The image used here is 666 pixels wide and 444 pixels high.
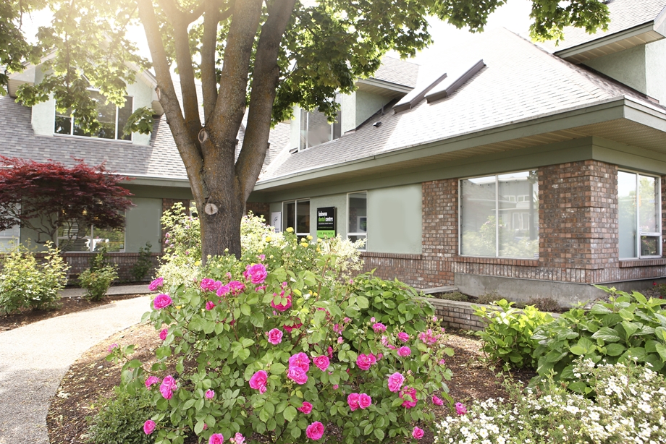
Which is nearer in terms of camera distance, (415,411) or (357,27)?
(415,411)

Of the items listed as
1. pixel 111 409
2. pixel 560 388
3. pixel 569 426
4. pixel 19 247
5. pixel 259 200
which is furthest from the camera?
pixel 259 200

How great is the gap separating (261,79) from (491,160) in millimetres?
4924

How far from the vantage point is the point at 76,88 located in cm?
738

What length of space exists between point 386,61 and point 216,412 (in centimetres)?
1438

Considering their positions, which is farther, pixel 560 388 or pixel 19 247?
pixel 19 247

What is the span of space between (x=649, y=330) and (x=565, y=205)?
4.63 m

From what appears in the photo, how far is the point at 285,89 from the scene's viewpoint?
8199mm

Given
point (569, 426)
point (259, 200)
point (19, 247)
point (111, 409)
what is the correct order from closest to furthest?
1. point (569, 426)
2. point (111, 409)
3. point (19, 247)
4. point (259, 200)

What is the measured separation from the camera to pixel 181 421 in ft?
8.55

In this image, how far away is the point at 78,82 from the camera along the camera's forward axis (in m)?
7.44

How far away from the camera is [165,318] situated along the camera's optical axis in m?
2.61

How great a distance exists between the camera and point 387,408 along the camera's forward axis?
102 inches

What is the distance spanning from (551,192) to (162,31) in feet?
26.0

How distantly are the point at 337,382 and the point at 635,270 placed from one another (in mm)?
7910

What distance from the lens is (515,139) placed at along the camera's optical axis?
732cm

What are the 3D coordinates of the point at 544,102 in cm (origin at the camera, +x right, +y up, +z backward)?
(371, 210, -733)

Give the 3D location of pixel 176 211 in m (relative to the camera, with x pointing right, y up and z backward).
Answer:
(-4.09, 0.27, -10.93)

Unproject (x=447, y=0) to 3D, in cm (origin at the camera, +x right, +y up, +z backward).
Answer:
(199, 384, -724)

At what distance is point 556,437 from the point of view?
240 cm

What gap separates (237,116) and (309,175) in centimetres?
632

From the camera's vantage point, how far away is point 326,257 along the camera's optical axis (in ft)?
9.37

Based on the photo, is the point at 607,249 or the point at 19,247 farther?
the point at 19,247
